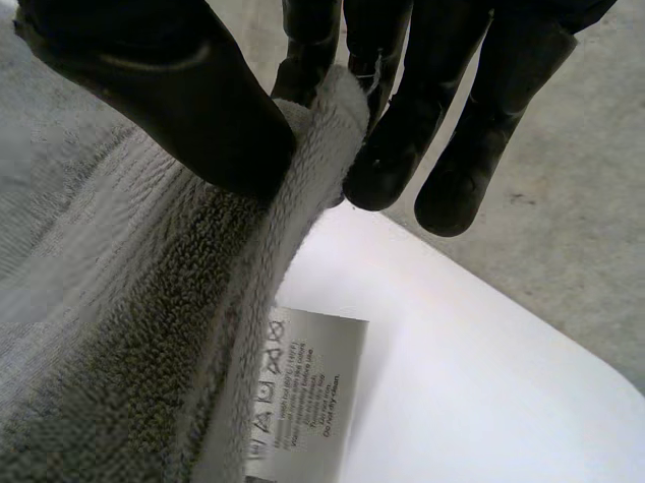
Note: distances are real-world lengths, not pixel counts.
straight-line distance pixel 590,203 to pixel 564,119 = 98 mm
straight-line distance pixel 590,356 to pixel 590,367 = 26 mm
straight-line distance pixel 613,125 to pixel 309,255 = 343 mm
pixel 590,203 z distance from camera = 440 mm
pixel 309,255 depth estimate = 383 mm
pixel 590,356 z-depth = 467 mm
